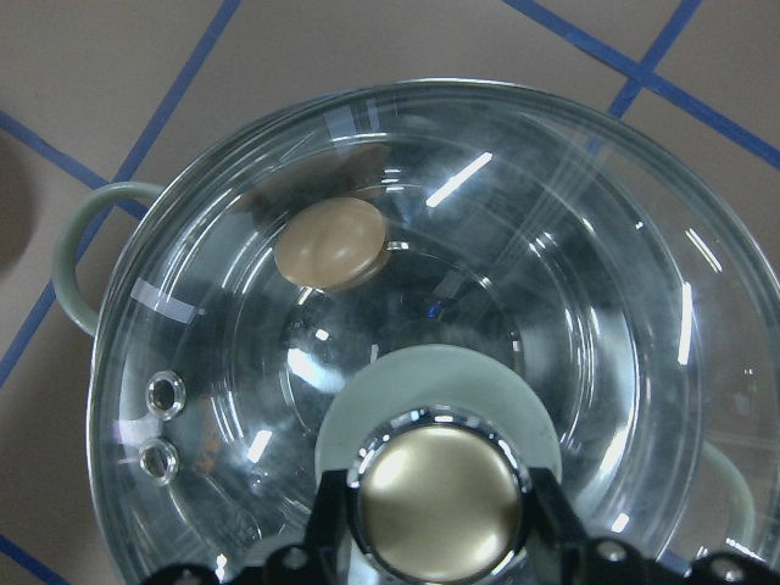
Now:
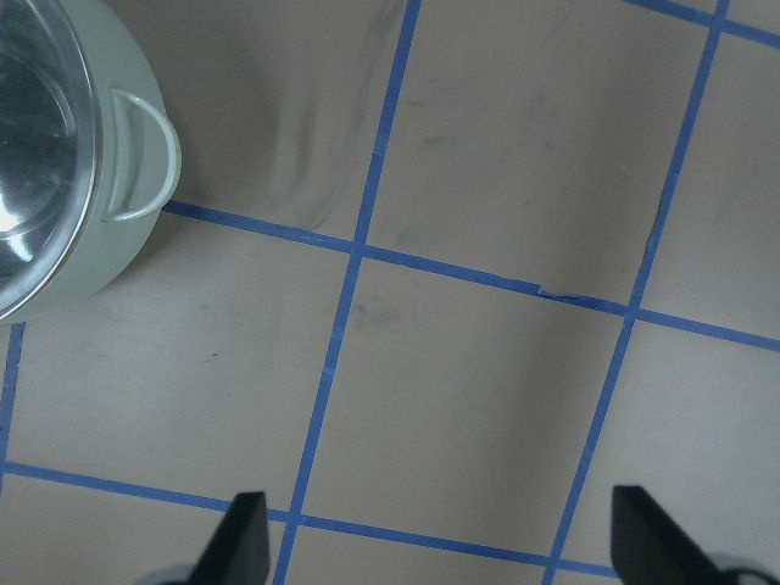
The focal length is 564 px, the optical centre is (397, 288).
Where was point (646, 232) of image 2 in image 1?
out of view
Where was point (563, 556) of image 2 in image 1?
out of view
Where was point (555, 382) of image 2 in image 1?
out of view
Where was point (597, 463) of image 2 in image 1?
out of view
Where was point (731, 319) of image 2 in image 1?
out of view
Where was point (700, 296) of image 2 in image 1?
out of view
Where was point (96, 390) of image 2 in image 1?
out of view
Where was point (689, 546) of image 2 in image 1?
on the gripper
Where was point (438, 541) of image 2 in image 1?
out of view
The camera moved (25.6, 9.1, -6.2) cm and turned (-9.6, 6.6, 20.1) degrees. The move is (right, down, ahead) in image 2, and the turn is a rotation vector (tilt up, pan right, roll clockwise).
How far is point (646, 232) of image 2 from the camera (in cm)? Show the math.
Match in image 1: out of view, so can't triangulate
Depth ≈ 46.4 cm
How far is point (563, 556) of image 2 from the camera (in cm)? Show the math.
Match in image 1: out of view, so can't triangulate
Depth ≈ 50.8 cm
